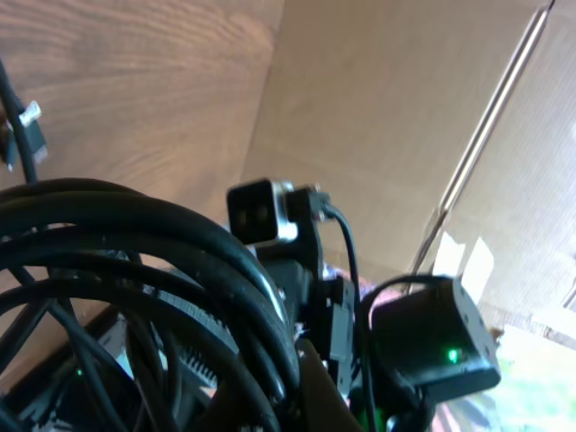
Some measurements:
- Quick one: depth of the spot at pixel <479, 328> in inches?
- 10.2 in
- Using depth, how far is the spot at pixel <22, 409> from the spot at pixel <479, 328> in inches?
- 15.6 in
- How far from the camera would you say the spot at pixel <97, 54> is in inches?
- 12.6 in
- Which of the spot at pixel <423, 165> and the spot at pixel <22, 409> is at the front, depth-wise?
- The spot at pixel <22, 409>
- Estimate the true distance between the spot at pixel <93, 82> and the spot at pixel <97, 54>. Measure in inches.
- 0.9 in
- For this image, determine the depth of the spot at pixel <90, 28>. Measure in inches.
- 11.9 in
